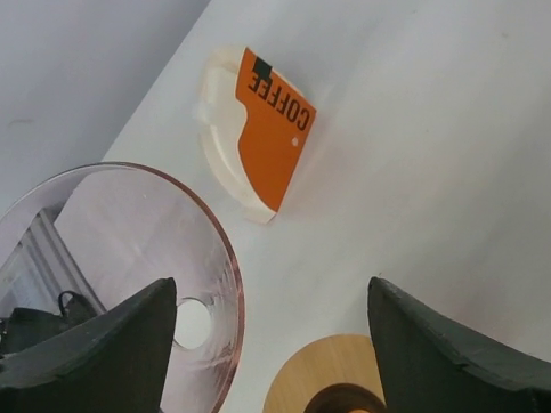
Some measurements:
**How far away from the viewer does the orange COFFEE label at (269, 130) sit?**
approx. 0.475 m

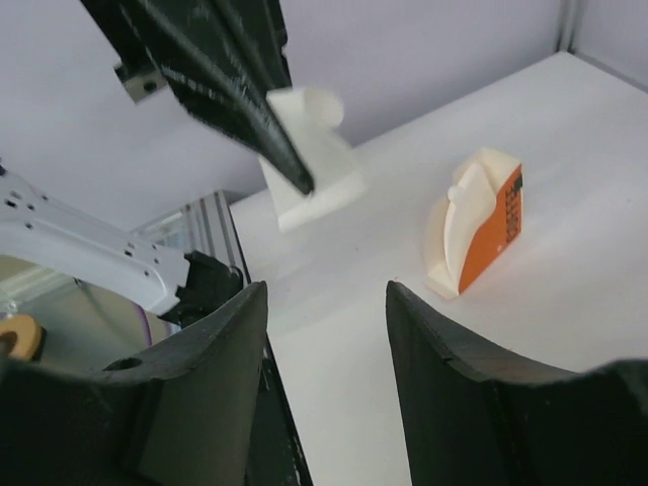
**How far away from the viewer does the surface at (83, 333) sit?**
approx. 0.645 m

